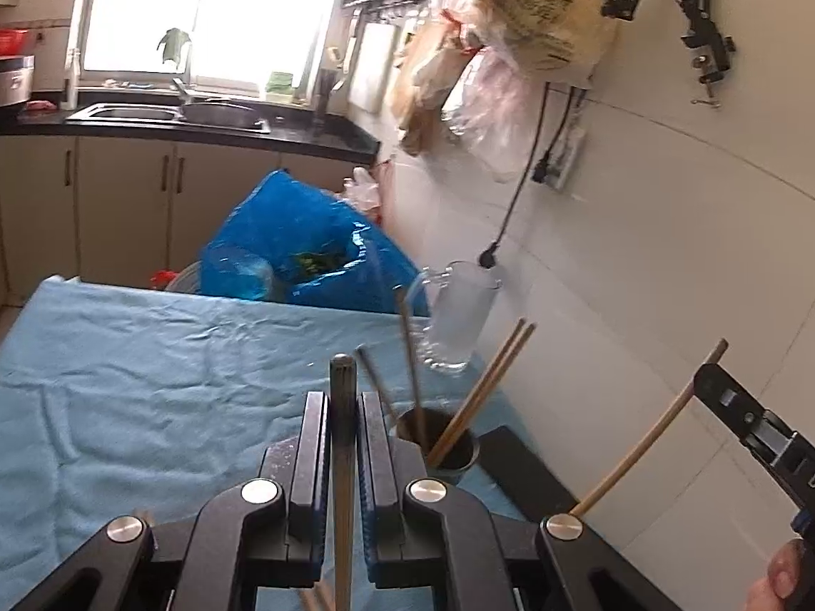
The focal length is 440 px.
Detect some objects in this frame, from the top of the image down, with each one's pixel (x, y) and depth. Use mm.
1. white plastic bag: [493, 109]; 734 mm
2. stainless steel sink: [225, 115]; 1443 mm
3. white plastic bag: [361, 192]; 1336 mm
4. blue plastic bag: [284, 219]; 896 mm
5. clear glass pitcher: [460, 296]; 588 mm
6. dark chopstick cup: [464, 455]; 382 mm

